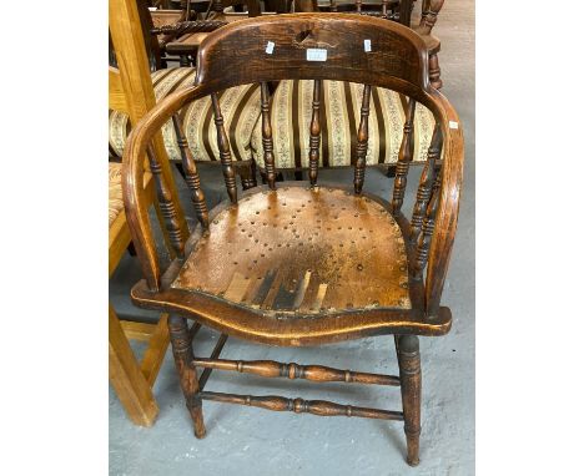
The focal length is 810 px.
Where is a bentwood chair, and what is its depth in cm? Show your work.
Location: (302, 223)
Opposite edges: (291, 410), (317, 14)
Size in the image = sqrt((317 - 291)**2 + (410 - 14)**2) = 397 px
Physical size ~ 75.1 cm
Distance = focal length * physical size / size in the image = 810 * 75.1 / 397 = 153.2 cm
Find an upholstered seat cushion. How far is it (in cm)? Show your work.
Location: (338, 125)
Opposite edges: (256, 125), (433, 126)
Size in the image = sqrt((433 - 256)**2 + (126 - 125)**2) = 177 px
Physical size ~ 42.7 cm
Distance = focal length * physical size / size in the image = 810 * 42.7 / 177 = 195.4 cm
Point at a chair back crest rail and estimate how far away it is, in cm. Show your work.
Location: (292, 61)
Opposite edges: (150, 114), (462, 136)
Size in the image = sqrt((462 - 150)**2 + (136 - 114)**2) = 313 px
Physical size ~ 60.2 cm
Distance = focal length * physical size / size in the image = 810 * 60.2 / 313 = 155.8 cm
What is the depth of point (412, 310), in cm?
139.4
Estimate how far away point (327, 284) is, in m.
1.470
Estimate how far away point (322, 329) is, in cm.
138.6
